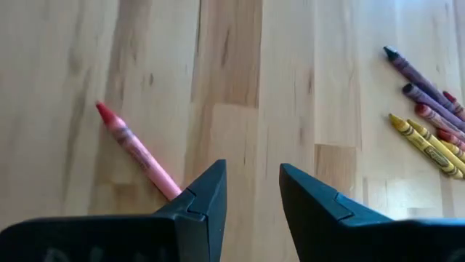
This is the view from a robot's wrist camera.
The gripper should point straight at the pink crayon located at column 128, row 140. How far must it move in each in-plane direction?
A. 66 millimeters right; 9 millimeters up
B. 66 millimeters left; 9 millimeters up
B.

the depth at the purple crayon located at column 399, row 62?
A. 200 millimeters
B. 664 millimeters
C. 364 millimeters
A.

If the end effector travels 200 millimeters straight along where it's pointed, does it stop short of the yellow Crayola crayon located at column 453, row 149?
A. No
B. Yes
A.

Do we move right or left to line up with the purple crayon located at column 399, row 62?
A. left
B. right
B.

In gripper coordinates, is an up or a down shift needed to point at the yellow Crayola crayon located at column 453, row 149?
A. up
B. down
B.

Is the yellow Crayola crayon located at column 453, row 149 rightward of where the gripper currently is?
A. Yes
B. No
A.

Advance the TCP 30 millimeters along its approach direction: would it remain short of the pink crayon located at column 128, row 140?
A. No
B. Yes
A.

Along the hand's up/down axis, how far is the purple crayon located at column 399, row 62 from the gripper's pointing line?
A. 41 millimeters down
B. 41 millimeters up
B.

